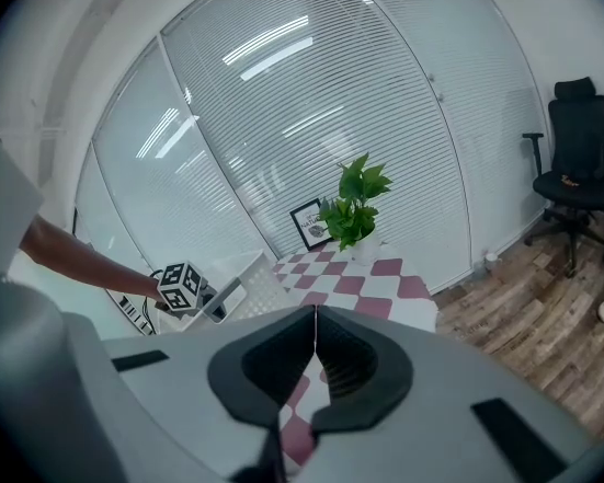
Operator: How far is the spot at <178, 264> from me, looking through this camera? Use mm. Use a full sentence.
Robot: The z-distance from the camera to the spot at <178, 264> is 328 mm.
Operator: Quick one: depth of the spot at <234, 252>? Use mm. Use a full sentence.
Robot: From where the picture was taken, the spot at <234, 252> is about 965 mm away.
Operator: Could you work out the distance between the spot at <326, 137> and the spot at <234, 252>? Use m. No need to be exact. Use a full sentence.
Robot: The vector from the spot at <326, 137> to the spot at <234, 252> has a length of 0.80 m.
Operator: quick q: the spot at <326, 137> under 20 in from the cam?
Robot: no
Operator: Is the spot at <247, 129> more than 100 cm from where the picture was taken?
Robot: no
